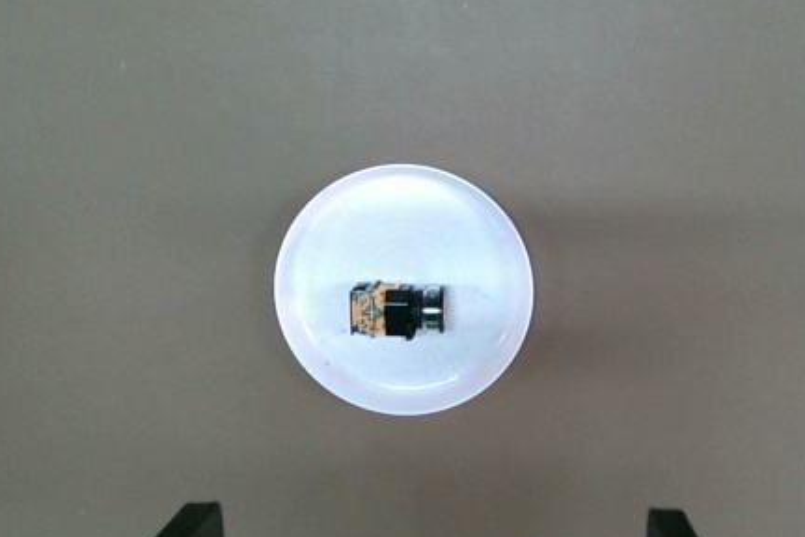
Q1. How far off is the plate at (x=319, y=234) from the hand's fingertips in inches?
A1. Roughly 15.0 inches

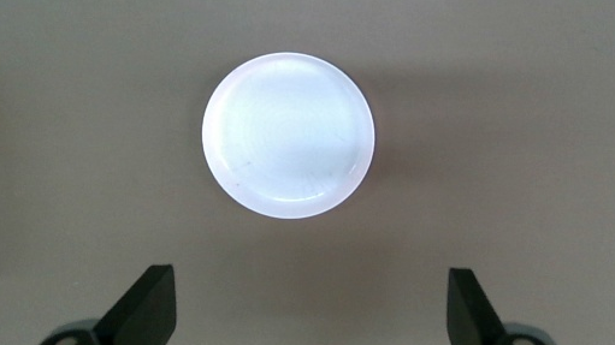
Q2. How far off is the pink plate at (x=289, y=135) from the hand's fingertips in inches?
A2. Roughly 14.0 inches

